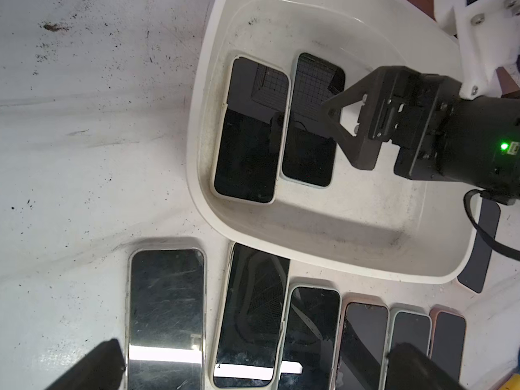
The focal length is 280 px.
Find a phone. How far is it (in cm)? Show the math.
Location: (250, 323)
Edges: (222, 314), (280, 323)
Apparent span = sqrt((280 - 222)^2 + (323 - 314)^2) = 59 px
Physical span: about 6.8 cm
Depth = focal length * physical span / apparent span = 280 * 6.8 / 59 = 32.3 cm
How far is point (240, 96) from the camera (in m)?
0.31
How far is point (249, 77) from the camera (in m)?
0.32
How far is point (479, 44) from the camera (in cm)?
19.8
